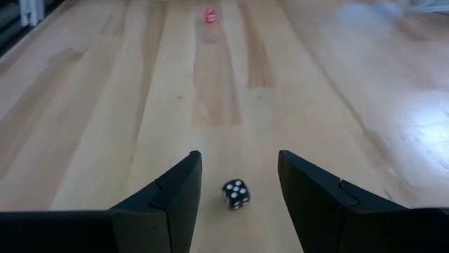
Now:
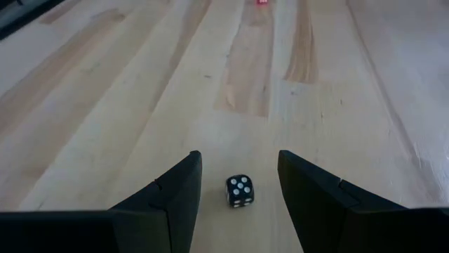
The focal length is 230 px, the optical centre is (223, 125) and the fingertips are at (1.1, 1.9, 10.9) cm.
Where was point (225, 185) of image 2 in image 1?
[222, 192]
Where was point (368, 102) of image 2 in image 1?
[322, 93]
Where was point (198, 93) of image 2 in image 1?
[175, 114]
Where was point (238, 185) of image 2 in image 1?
[234, 189]
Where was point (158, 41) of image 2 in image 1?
[123, 72]
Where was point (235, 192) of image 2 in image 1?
[233, 196]
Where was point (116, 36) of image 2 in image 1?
[79, 75]
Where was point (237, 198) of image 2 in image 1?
[236, 200]
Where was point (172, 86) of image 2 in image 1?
[148, 112]
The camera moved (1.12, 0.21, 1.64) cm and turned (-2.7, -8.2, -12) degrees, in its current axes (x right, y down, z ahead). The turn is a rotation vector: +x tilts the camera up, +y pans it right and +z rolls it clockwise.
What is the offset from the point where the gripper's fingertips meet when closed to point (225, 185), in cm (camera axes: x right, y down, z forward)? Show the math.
Match in image 1: (222, 192)
Lens distortion: small
Without the rotation = (222, 192) rotated by (2.7, 8.2, 12) degrees = (242, 183)
Parallax in x = 242 - 225 = 17 px
Pixels from centre = 242 - 223 = 19 px
Depth = (focal length × move right - pixels from centre × move ahead) / parallax = (230 × 1.12 - 19 × 1.64) / 17 = (257.6 - 31.16) / 17 = 226.44 / 17 = 13.3 cm
Right of the camera = (x - centre x) × depth / focal length = (225 - 223) × 13.3 / 230 = 0.1 cm
Down from the camera = (y - centre y) × depth / focal length = (185 - 125) × 13.3 / 230 = 3.5 cm
From the fingertips = (right, down, depth) - fingertips = (0.1, 3.5, 13.3) - (1.1, 1.9, 10.9) = (-1.0, 1.6, 2.4) cm
Between the fingers? no
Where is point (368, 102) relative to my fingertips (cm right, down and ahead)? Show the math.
Match in image 1: (322, 93)
Lens distortion: small
Without the rotation = (322, 93) rotated by (2.7, 8.2, 12) degrees = (371, 106)
Parallax in y = 106 - 102 = 4 px, too small to triangulate
Depth ≈ 18.9 cm
Right of the camera ≈ 12.1 cm
Down from the camera ≈ -1.9 cm
From the fingertips = (right, down, depth) - fingertips = (12.1, -1.9, 18.9) - (1.1, 1.9, 10.9) = (11.0, -3.8, 8.0) cm
Between the fingers? no
